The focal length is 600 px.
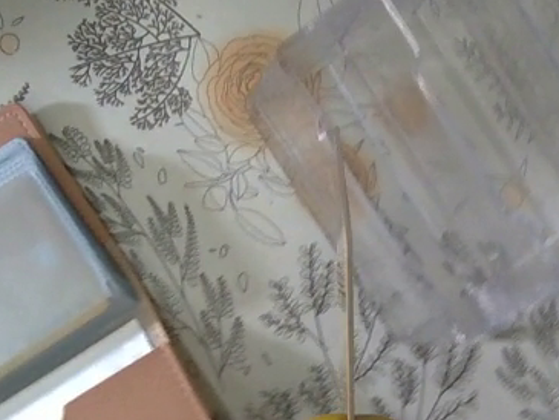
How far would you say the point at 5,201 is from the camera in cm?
21.2

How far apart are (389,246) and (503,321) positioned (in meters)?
0.050

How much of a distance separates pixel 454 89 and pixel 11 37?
0.160 m

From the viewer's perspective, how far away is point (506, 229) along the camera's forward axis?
211mm

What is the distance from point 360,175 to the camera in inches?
8.45

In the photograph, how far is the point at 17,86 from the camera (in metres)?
0.225

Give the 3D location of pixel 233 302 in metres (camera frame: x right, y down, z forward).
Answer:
(-0.016, 0.034, 0.220)

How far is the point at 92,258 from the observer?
209 millimetres

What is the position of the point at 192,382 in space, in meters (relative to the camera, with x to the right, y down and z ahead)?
(-0.031, 0.063, 0.222)

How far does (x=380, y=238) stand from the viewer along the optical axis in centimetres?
21.5

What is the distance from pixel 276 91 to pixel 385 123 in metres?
0.041

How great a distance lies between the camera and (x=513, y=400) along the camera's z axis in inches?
8.35

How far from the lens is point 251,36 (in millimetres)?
217

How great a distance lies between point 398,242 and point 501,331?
5.0cm

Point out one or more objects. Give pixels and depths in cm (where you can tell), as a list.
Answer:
- clear plastic box [541, 111]
- holder [5, 310]: 21.2 cm
